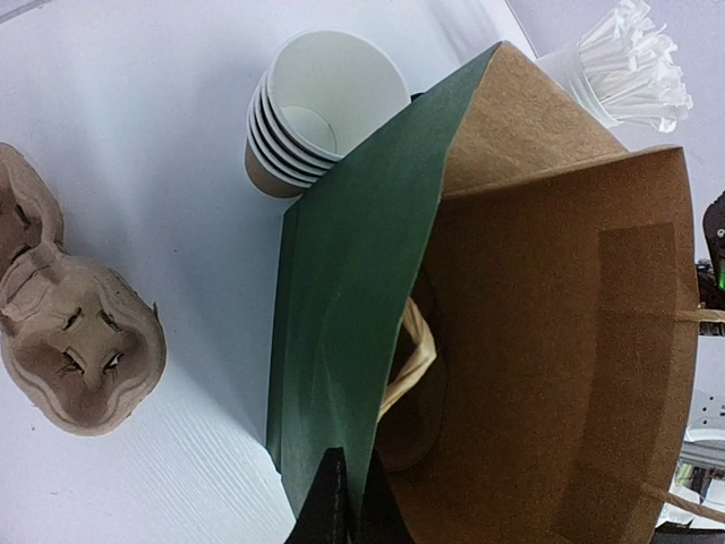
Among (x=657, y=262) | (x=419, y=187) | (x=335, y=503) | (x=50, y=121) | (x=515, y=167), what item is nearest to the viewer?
(x=335, y=503)

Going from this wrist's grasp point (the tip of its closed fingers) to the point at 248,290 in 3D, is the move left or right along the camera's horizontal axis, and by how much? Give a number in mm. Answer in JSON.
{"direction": "left", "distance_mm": 85}

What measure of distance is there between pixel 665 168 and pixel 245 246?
29.3cm

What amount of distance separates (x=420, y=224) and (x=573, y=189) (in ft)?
0.42

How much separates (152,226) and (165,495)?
0.23 metres

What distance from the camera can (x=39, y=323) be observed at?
0.647 ft

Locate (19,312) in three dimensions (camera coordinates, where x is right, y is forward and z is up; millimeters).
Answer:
(-207, 177, -29)

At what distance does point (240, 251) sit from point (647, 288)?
28.4cm

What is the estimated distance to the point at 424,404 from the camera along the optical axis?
257 mm

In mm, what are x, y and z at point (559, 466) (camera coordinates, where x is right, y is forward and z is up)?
(109, 163, -105)

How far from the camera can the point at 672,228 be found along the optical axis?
126mm

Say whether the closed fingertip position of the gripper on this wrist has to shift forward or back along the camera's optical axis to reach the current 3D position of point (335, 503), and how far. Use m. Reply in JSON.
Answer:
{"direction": "back", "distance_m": 0.026}

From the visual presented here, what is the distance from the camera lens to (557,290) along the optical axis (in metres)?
0.18

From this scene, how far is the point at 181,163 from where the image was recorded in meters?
0.29

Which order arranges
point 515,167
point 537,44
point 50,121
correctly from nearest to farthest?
point 515,167
point 50,121
point 537,44

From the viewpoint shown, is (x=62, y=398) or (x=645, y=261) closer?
(x=645, y=261)

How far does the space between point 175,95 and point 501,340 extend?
1.051 ft

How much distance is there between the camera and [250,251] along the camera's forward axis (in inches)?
12.33

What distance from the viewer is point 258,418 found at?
30.5cm

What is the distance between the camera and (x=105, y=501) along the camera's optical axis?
0.790ft

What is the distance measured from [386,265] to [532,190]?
0.444 ft

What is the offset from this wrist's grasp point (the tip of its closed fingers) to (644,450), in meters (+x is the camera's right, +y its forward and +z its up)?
(0.132, 0.032, -0.031)

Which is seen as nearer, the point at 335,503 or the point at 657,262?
the point at 335,503

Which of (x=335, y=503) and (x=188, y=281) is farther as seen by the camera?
(x=188, y=281)

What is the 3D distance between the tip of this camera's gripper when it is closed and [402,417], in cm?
18.6

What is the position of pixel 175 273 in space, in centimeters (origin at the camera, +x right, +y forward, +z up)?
(-14.1, 28.6, -0.7)

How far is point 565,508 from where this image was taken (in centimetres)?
15.0
